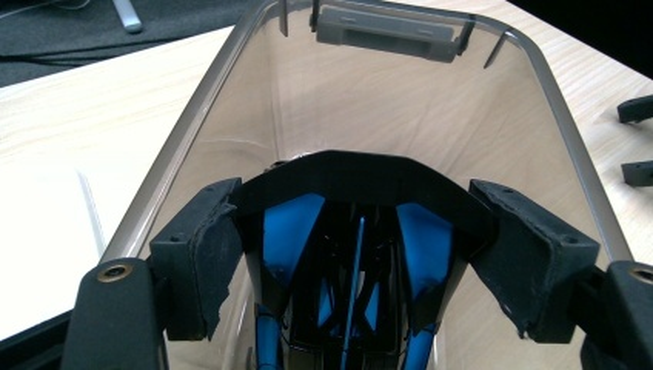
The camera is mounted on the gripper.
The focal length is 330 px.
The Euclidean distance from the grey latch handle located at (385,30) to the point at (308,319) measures 7.2 inches.
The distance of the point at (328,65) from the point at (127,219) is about 6.8 inches.
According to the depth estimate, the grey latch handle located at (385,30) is 8.2 inches from the camera.
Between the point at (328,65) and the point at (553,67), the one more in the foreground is the point at (328,65).
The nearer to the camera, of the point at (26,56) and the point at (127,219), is the point at (127,219).
